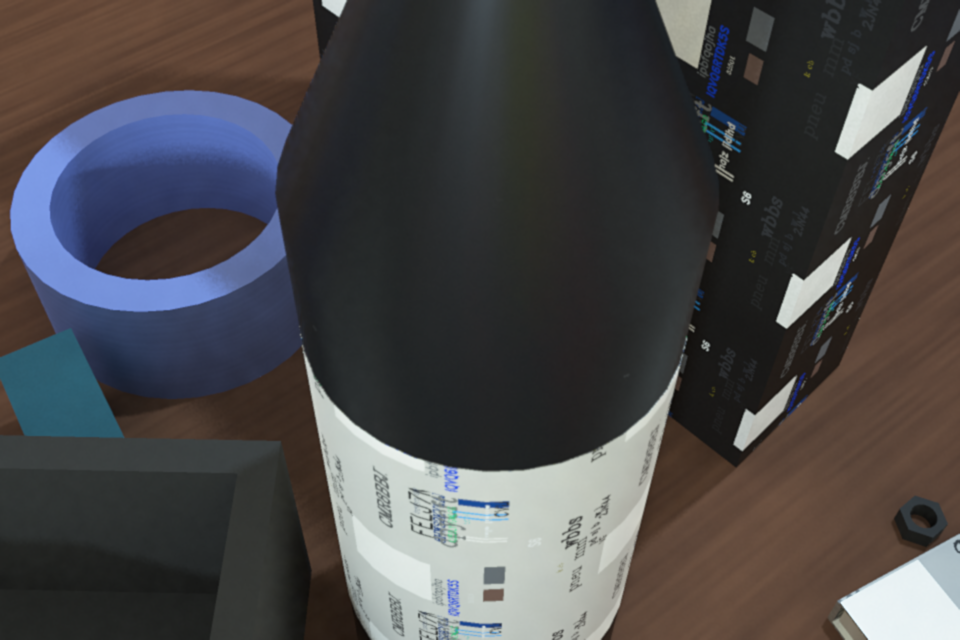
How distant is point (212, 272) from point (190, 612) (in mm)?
104

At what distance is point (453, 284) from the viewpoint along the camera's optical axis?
0.564 ft

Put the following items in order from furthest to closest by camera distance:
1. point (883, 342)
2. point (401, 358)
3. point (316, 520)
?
point (883, 342)
point (316, 520)
point (401, 358)

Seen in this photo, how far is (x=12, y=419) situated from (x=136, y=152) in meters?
0.10

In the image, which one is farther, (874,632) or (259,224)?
(259,224)

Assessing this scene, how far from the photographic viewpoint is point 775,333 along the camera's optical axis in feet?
1.06

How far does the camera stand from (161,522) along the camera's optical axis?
1.023 ft

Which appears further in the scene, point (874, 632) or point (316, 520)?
point (316, 520)

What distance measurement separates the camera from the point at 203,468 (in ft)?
0.95

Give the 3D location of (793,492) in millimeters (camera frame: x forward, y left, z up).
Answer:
(374, -101, -56)

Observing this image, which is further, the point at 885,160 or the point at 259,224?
the point at 259,224

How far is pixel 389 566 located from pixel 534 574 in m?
0.03

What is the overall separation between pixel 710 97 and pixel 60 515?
0.20 m

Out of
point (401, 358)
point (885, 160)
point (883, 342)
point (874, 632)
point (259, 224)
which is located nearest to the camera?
point (401, 358)

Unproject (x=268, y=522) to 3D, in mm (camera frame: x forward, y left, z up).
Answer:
(282, 51, -49)

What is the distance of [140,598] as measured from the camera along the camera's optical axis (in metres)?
0.35

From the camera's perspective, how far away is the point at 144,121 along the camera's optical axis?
0.41 meters

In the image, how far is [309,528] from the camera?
0.36 meters

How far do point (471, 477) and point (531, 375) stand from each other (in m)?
0.03

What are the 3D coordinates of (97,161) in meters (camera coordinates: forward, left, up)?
(0.407, 0.134, 0.056)

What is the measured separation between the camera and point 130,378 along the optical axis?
0.39 m

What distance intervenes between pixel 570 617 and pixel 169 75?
323 mm

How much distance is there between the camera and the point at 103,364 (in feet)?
1.26
